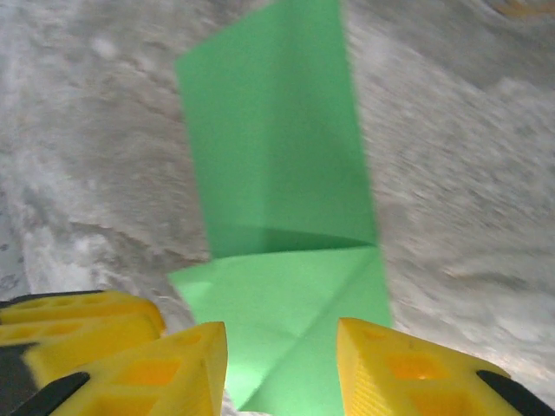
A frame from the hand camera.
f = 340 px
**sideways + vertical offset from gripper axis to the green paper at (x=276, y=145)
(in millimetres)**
left by 2 millimetres and up by 34 millimetres

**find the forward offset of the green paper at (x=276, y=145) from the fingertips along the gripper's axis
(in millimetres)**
74 millimetres

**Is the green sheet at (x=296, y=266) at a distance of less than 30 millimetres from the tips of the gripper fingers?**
nope

